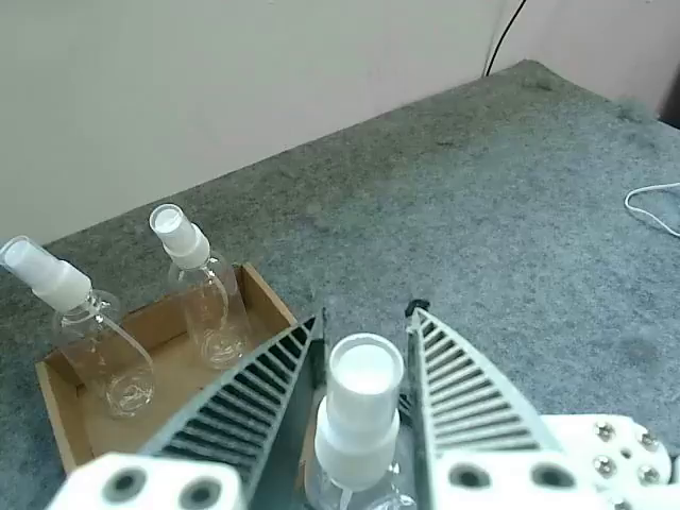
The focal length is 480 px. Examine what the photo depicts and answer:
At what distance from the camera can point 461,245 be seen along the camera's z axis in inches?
17.12

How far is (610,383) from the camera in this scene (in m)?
0.336

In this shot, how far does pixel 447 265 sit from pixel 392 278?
2.03 inches

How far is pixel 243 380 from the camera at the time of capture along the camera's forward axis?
105 mm

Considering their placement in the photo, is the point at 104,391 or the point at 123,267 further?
the point at 123,267

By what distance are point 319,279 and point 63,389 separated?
0.655 ft

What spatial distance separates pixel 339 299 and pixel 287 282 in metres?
0.048

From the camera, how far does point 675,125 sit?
3.791ft

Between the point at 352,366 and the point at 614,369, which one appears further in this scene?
the point at 614,369

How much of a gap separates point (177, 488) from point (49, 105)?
40.5 cm

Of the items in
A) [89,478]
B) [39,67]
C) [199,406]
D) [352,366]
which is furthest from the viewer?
[39,67]

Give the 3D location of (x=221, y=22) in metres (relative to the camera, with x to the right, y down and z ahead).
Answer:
(-0.104, -0.203, 0.423)

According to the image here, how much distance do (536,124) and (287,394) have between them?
573 mm

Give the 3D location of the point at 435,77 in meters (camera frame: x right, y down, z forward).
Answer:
(0.123, -0.228, 0.621)

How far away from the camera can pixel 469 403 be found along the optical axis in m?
0.089

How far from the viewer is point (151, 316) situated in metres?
0.342

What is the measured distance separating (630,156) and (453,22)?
25.7 cm

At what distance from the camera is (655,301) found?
1.276ft

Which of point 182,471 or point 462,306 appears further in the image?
point 462,306

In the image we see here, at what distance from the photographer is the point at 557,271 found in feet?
1.350

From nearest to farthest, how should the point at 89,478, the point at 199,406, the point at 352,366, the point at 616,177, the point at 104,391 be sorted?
the point at 89,478 < the point at 199,406 < the point at 352,366 < the point at 104,391 < the point at 616,177

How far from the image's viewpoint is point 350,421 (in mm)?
118

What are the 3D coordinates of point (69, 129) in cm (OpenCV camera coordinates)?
(-22.6, -10.5, 40.3)
